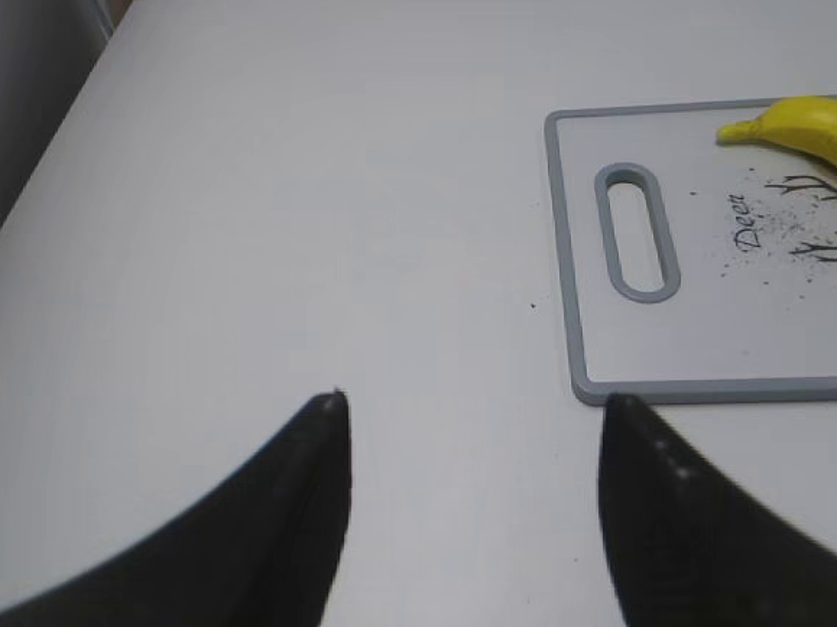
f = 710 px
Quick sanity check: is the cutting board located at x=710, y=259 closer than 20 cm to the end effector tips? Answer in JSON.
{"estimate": false}
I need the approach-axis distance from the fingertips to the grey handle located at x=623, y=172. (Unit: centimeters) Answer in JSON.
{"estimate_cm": 36.0}
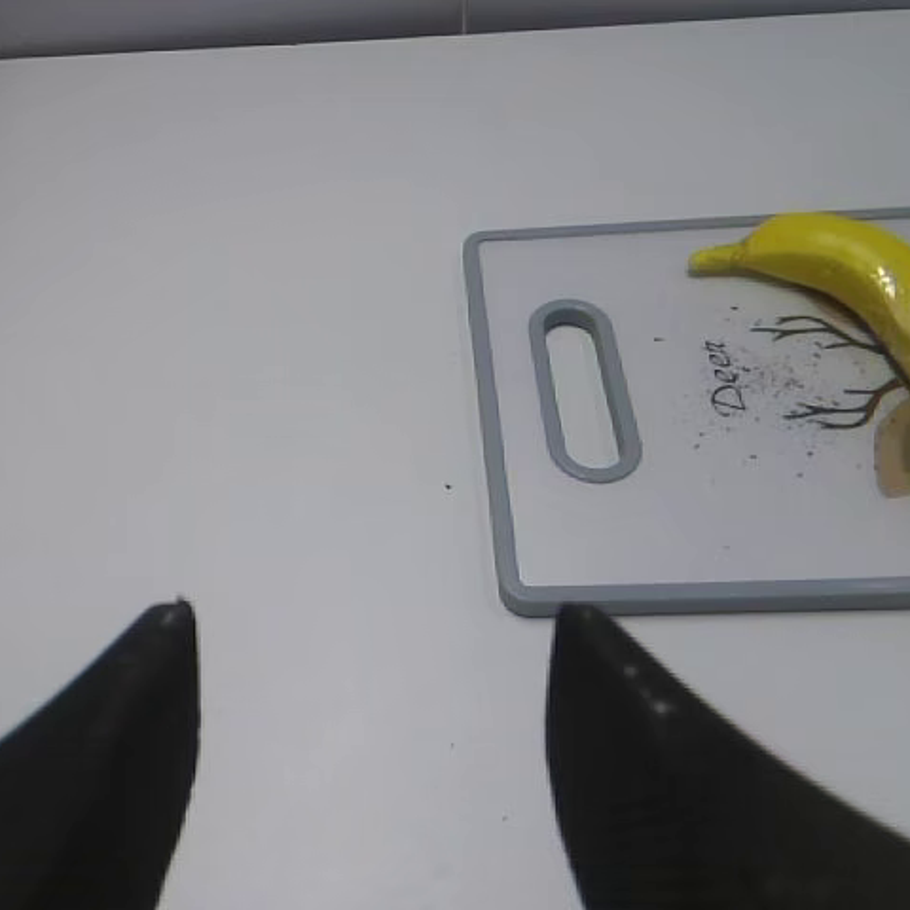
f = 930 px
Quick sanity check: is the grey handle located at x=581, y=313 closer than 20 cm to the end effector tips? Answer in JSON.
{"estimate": false}
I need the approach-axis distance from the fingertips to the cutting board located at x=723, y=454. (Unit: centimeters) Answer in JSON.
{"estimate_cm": 27.9}
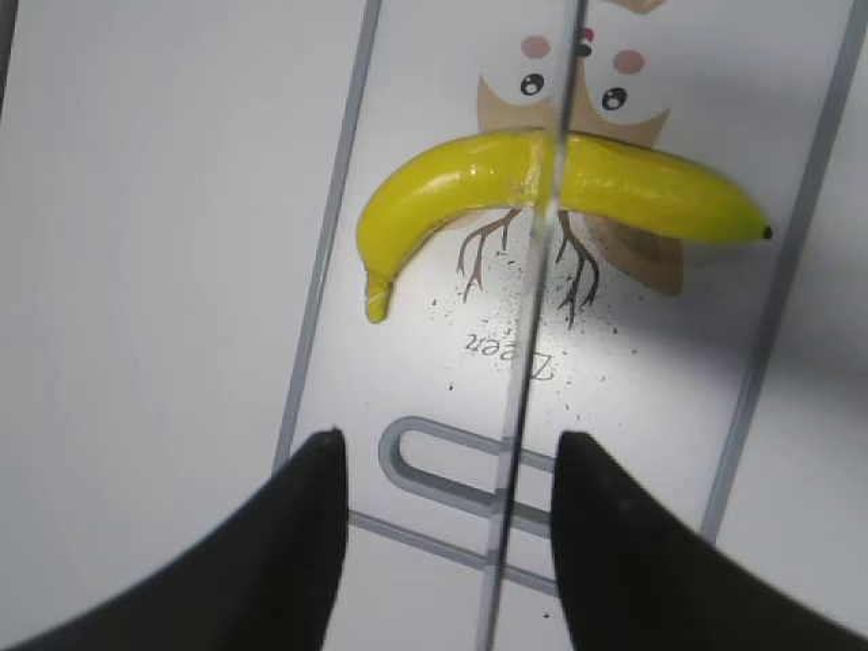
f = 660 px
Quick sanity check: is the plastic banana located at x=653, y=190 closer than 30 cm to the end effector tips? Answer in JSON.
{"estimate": true}
